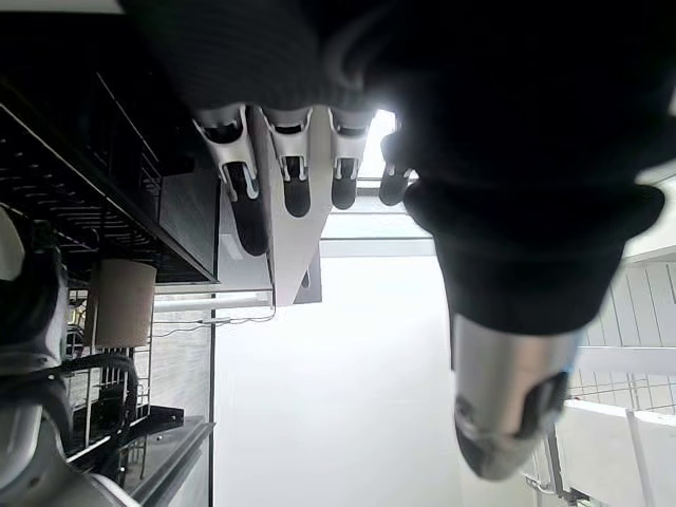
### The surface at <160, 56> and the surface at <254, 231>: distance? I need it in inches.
3 in

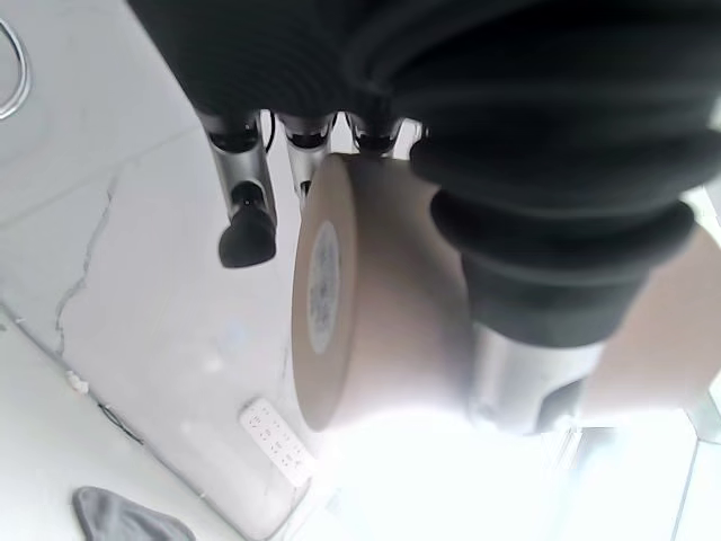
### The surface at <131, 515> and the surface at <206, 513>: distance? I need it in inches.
13 in

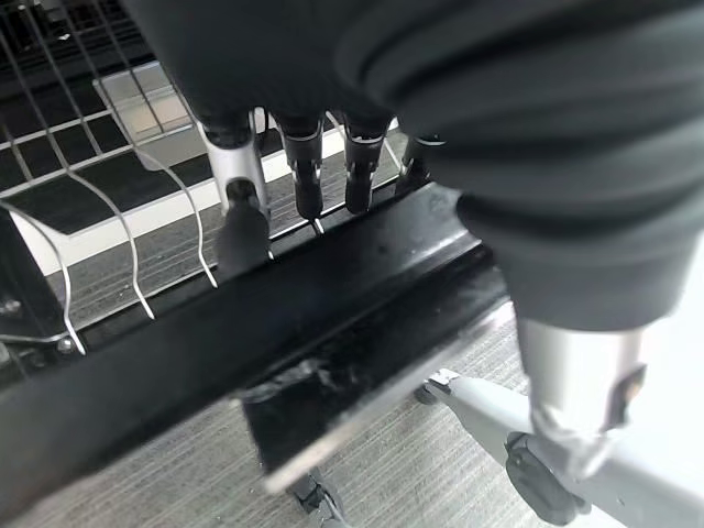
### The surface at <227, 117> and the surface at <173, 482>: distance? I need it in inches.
27 in

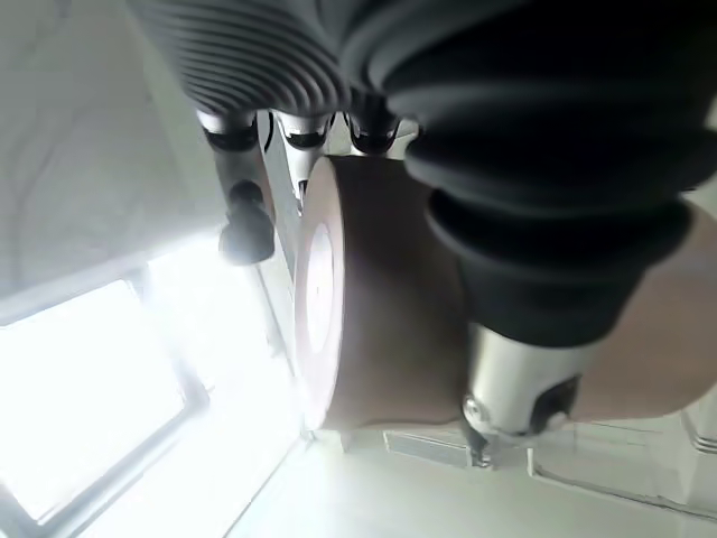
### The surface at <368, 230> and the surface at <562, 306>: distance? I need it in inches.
2 in

